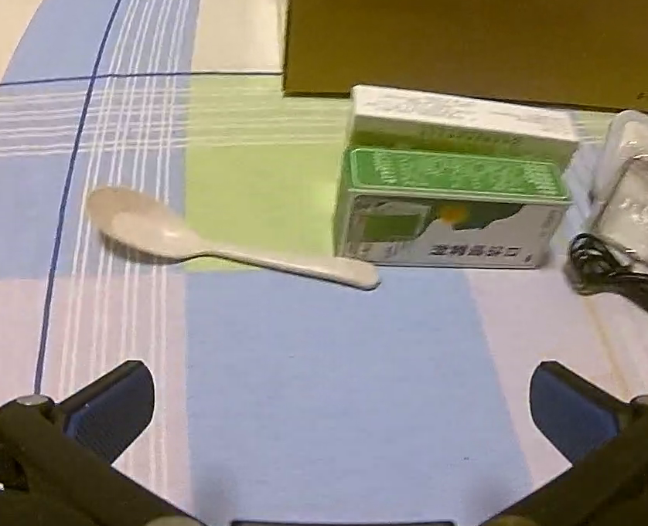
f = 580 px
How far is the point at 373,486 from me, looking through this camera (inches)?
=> The point at 373,486 sits about 9.1 in away.
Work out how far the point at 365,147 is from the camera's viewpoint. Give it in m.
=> The camera is 0.271 m from the point at 365,147.
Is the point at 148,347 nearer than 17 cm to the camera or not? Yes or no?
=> no
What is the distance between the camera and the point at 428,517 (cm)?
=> The camera is 22.4 cm from the point at 428,517.
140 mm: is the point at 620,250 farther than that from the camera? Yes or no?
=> yes
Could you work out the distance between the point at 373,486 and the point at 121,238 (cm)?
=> Just about 16.7 cm.
